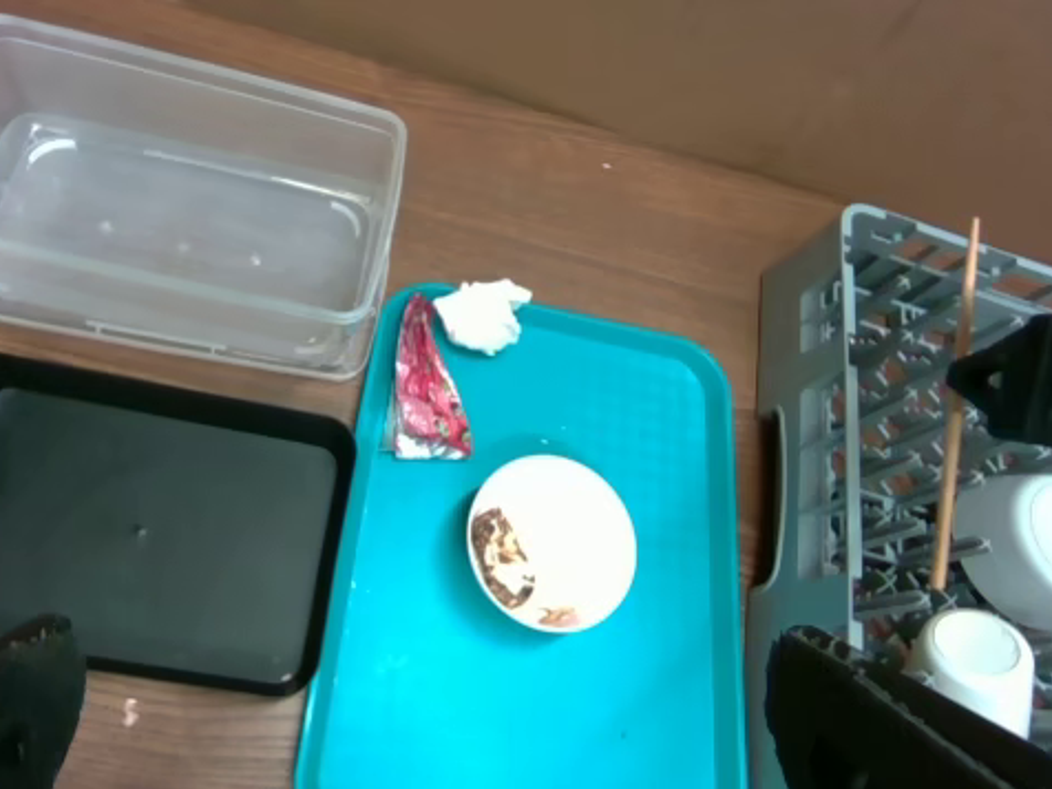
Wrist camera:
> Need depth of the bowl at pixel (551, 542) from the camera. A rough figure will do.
Close to 52 centimeters.
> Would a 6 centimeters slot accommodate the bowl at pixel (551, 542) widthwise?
no
